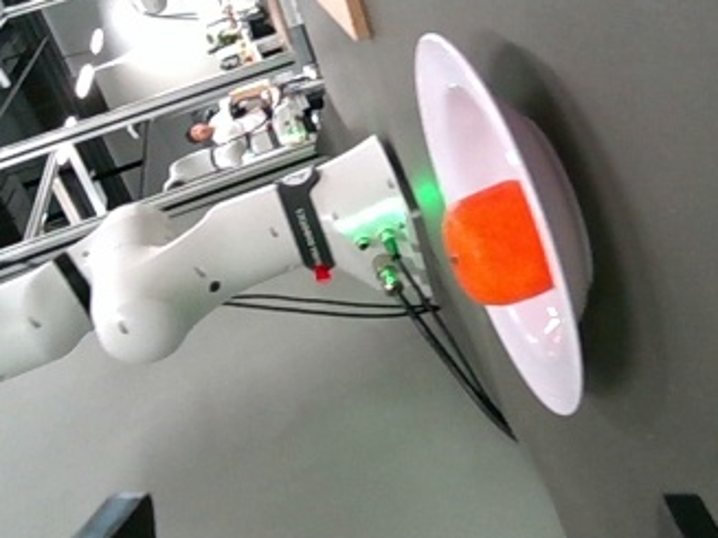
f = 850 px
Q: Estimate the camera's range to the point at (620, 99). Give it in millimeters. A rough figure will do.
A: 318
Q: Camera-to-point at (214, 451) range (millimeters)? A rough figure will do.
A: 1046
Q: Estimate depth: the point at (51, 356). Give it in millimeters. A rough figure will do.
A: 1049
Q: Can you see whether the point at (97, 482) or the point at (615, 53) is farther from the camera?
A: point at (97, 482)
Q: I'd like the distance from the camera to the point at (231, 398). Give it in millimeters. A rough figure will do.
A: 1116
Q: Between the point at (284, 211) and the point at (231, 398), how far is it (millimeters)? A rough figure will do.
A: 263
